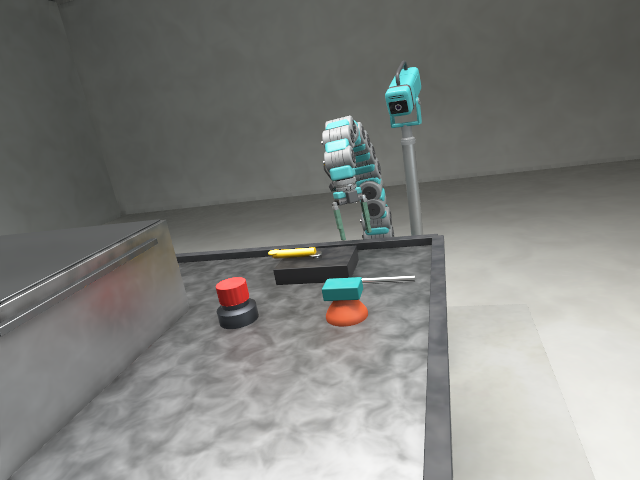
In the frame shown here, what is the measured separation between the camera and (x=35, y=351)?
78.9cm

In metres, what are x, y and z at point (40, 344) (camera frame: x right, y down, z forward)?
(-0.494, 0.185, 0.800)

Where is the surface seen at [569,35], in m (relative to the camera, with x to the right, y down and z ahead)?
(2.655, -2.176, 4.821)

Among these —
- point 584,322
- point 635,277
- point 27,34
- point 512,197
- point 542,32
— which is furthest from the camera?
point 27,34

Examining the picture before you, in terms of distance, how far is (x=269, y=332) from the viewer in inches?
41.48

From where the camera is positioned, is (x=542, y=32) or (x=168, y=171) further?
(x=168, y=171)

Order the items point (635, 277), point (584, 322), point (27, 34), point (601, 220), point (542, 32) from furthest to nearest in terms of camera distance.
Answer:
point (27, 34) > point (542, 32) > point (601, 220) > point (635, 277) > point (584, 322)

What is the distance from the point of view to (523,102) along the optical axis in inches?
202.12

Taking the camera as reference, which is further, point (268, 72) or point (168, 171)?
point (168, 171)

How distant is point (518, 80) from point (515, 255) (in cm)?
290.9

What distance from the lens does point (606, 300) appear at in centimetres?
232.3

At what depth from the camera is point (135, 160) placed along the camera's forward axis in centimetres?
657.9

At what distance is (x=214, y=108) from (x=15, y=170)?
244.6 centimetres

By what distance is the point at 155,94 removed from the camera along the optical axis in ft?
20.232

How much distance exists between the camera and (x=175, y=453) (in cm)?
72.0

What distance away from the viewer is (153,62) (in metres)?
6.024

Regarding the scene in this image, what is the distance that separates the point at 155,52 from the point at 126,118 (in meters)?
1.032

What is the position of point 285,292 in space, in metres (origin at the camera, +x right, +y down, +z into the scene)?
(-0.096, 0.146, 1.261)

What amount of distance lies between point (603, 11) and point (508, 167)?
1796 millimetres

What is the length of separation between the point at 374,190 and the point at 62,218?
5.354 m

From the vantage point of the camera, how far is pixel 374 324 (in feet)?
3.313

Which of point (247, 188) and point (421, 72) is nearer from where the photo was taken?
point (421, 72)

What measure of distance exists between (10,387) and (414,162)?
1527 millimetres
